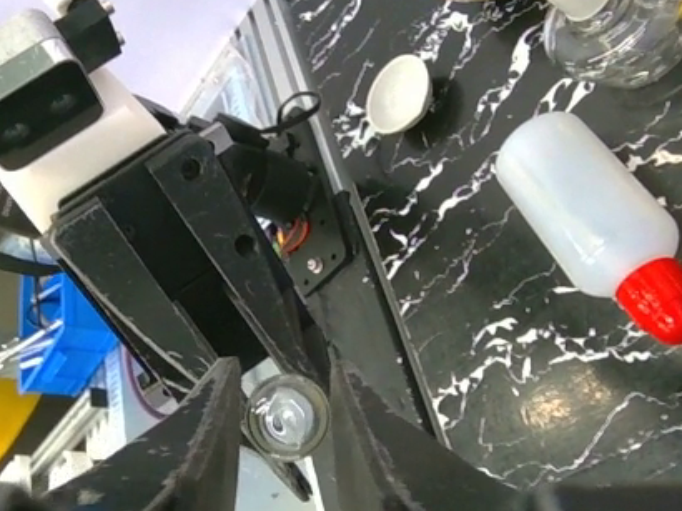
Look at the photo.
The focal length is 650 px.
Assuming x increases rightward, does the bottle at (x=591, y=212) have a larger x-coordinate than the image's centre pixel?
Yes

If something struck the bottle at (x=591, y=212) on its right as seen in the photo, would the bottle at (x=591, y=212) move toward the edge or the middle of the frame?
The middle

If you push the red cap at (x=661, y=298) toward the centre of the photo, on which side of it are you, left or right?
Right

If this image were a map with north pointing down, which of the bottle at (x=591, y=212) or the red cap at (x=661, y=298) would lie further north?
The red cap

